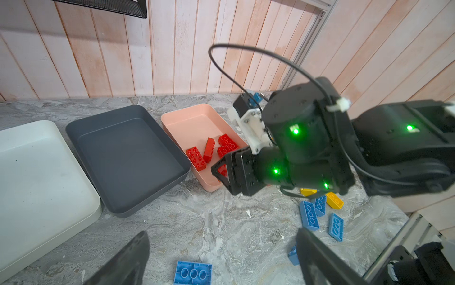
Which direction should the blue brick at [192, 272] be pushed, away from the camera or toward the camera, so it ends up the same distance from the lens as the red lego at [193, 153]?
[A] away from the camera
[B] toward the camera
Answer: [A]
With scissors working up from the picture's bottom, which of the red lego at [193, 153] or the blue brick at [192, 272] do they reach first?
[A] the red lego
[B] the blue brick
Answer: [B]
